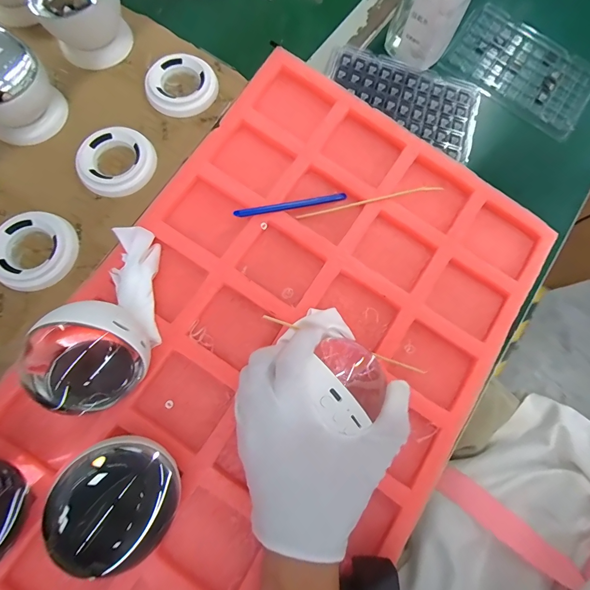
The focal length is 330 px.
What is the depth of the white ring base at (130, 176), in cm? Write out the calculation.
Opposite edges: (74, 160), (157, 160)
Physical size ≈ 8.0 cm
Size in pixels = 157 − 74 = 83 px
Depth = focal length × physical size ÷ size in pixels = 330 × 8.0 ÷ 83 = 31.8 cm
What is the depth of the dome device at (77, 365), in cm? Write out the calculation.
Opposite edges: (19, 360), (150, 360)
Physical size ≈ 9.4 cm
Size in pixels = 150 − 19 = 131 px
Depth = focal length × physical size ÷ size in pixels = 330 × 9.4 ÷ 131 = 23.7 cm
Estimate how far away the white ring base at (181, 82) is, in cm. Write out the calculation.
Opposite edges: (144, 85), (218, 85)
Physical size ≈ 7.6 cm
Size in pixels = 218 − 144 = 74 px
Depth = focal length × physical size ÷ size in pixels = 330 × 7.6 ÷ 74 = 33.9 cm
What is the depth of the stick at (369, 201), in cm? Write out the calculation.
Opposite edges: (294, 217), (440, 187)
Physical size ≈ 14.0 cm
Size in pixels = √((440 − 294)² + (217 − 187)²) = 149 px
Depth = focal length × physical size ÷ size in pixels = 330 × 14.0 ÷ 149 = 31.0 cm
